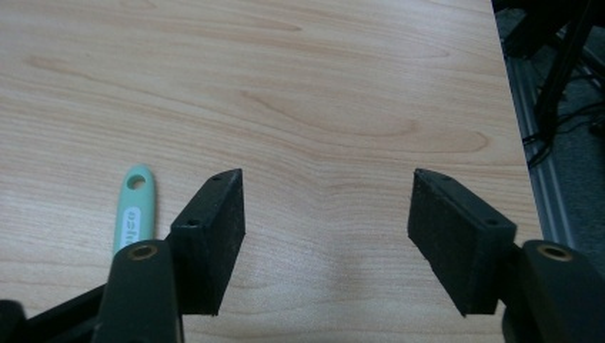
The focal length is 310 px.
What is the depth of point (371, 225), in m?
0.15
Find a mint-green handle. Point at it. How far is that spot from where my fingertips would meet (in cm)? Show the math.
Where the fingertips would meet: at (326, 189), depth ≈ 11.2 cm
Mint-green handle: at (134, 217), depth ≈ 13.0 cm
Forward = object depth - fingertip depth = 13.0 - 11.2 = 1.8 cm
Right of the fingertips ≈ -7.9 cm
Down from the fingertips ≈ 1.3 cm
Distance = sqrt(forward^2 + right^2 + down^2) = sqrt(1.8^2 + (-7.9)^2 + 1.3^2) = 8.2 cm
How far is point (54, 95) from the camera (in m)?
0.16
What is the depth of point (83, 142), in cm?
15.0
